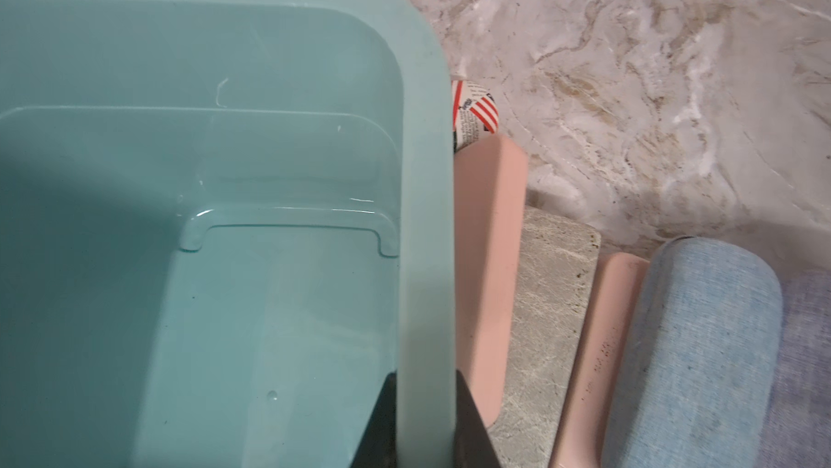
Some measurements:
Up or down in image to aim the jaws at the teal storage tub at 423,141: up
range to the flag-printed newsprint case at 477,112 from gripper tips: 18.5 cm
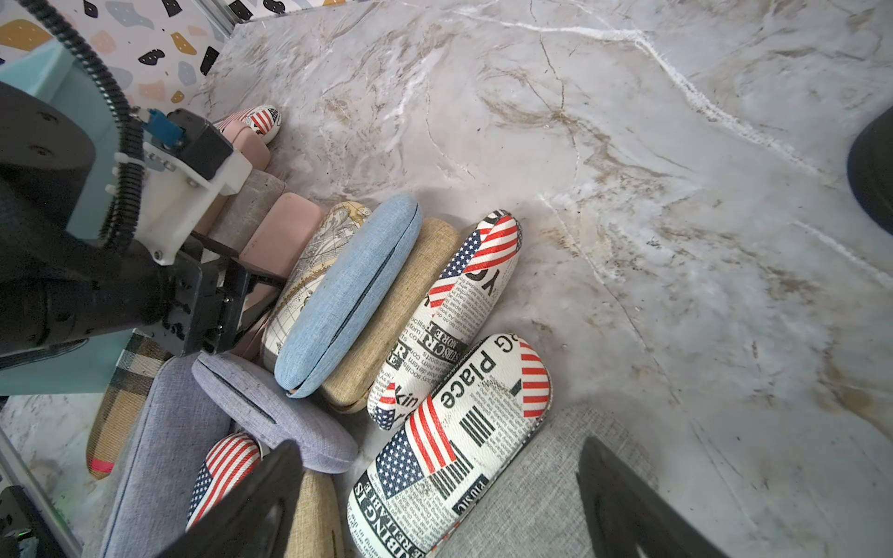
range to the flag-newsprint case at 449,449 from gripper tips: 10.6 cm
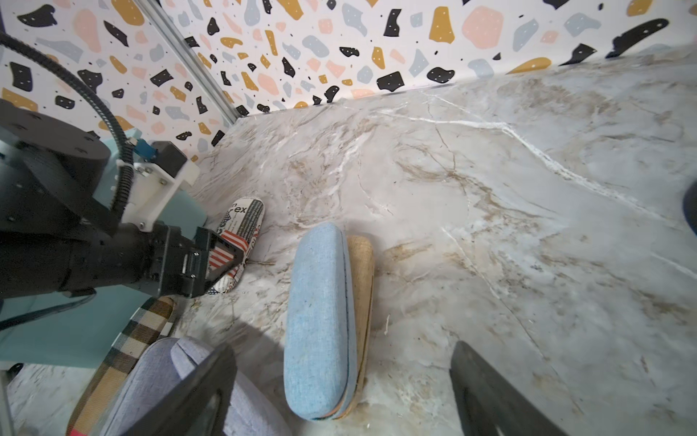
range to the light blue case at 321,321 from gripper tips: 10.6 cm
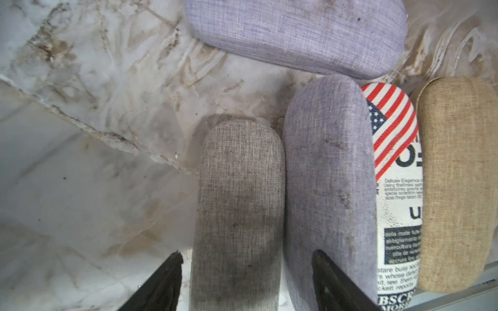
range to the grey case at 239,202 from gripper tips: 3.0 cm
